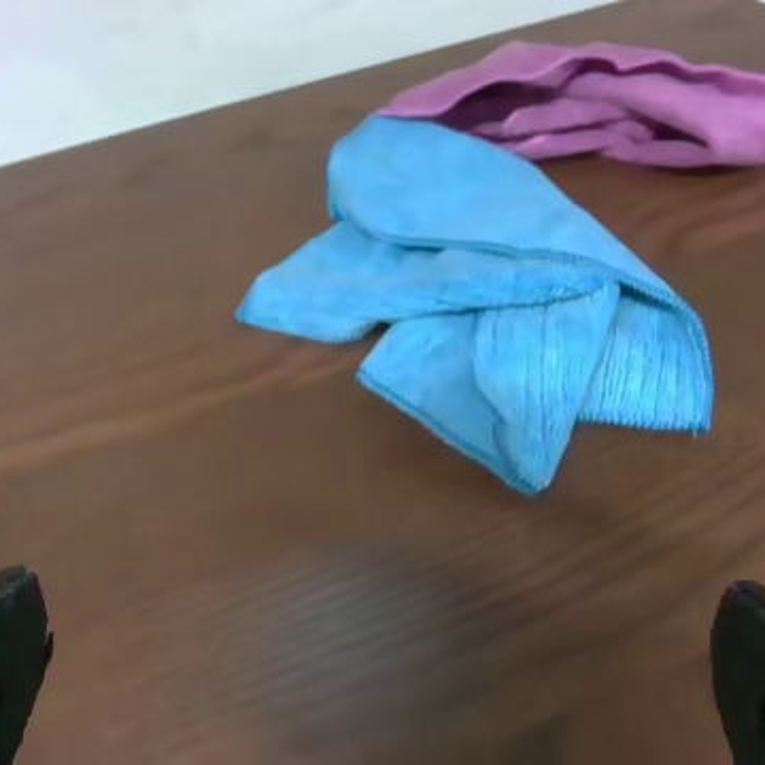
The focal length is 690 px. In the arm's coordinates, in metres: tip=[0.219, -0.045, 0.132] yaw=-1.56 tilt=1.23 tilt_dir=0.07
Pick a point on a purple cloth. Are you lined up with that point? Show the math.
Purple cloth: at (608, 98)
Where the gripper would land if it went straight down: below the image
Gap right in the image ~ 0.125 m
Gap up in the image ~ 0.373 m
Image right, in the arm's axes = (cos(yaw), sin(yaw)) = (cos(-1.56), sin(-1.56)) = (0.011, -1.000)
Image up, in the arm's axes = (-sin(yaw), cos(yaw)) = (1.000, 0.011)
Move = gap right * image right + gap up * image up = 0.125 * (0.011, -1.000) + 0.373 * (1.000, 0.011) = (0.374, -0.121) m
Target = tip + move = (0.219, -0.045) + (0.374, -0.121) = (0.593, -0.166) m
Length of the move = sqrt(0.374**2 + (-0.121)**2) = 0.393 m
Lined up (within 0.02 m)? 0.393 >= 0.02, so no
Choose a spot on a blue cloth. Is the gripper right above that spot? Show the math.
Blue cloth: at (542, 338)
Where the gripper would land if it went straight down: below the image
Gap right in the image ~ 0.054 m
Gap up in the image ~ 0.183 m
Image right, in the arm's axes = (cos(yaw), sin(yaw)) = (cos(-1.56), sin(-1.56)) = (0.011, -1.000)
Image up, in the arm's axes = (-sin(yaw), cos(yaw)) = (1.000, 0.011)
Move = gap right * image right + gap up * image up = 0.054 * (0.011, -1.000) + 0.183 * (1.000, 0.011) = (0.184, -0.052) m
Target = tip + move = (0.219, -0.045) + (0.184, -0.052) = (0.403, -0.097) m
Length of the move = sqrt(0.184**2 + (-0.052)**2) = 0.191 m
Lined up (within 0.02 m)? 0.191 >= 0.02, so no
